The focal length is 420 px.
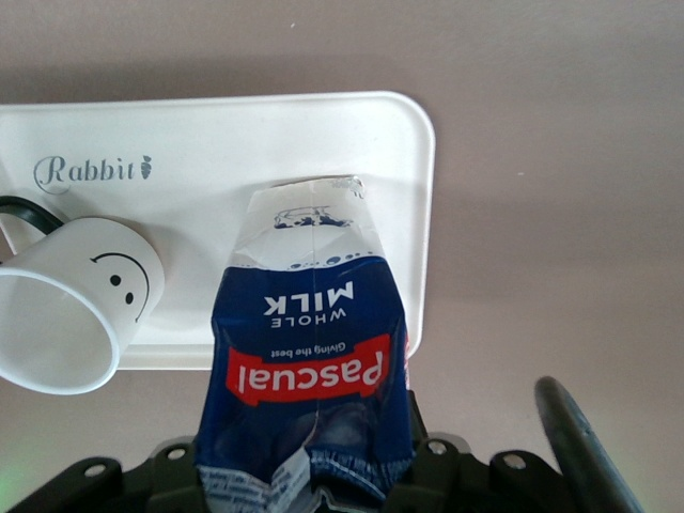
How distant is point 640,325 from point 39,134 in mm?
472

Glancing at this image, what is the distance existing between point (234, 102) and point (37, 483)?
1.589 ft

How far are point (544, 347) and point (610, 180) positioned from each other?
0.491 feet

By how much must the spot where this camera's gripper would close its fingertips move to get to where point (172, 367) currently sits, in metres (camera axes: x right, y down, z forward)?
(-0.140, 0.036, 0.196)

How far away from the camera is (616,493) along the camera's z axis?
0.270 feet

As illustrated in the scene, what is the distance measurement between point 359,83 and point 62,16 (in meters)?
0.18

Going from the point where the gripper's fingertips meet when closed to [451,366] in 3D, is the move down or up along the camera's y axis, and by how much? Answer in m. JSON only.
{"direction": "down", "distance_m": 0.036}

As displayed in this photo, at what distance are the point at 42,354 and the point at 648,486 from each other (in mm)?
584

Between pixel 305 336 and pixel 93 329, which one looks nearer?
pixel 305 336

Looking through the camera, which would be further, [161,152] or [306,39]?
[161,152]

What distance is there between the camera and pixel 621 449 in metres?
0.41

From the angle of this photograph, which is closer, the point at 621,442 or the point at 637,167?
the point at 637,167

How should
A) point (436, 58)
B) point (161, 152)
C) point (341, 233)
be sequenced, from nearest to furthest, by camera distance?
point (341, 233) < point (436, 58) < point (161, 152)

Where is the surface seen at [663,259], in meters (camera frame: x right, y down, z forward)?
(0.241, 0.001, 0.310)

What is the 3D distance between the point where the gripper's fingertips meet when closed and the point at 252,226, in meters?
0.08

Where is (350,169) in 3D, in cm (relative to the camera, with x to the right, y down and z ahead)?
(0.4, -5.9, 27.5)

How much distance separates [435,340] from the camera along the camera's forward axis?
0.35m

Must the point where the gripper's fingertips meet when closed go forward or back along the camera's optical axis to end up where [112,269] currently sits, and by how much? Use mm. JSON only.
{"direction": "forward", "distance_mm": 96}

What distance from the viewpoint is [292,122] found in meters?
0.26

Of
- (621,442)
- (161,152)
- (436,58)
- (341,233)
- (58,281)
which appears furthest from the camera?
(621,442)

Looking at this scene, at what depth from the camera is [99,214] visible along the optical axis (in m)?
0.30

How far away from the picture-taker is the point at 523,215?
29.5 cm

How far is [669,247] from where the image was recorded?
0.30 metres

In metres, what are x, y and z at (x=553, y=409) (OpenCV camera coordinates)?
(0.054, 0.039, 0.105)

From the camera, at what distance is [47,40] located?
0.814 feet

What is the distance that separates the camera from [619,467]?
1.407 feet
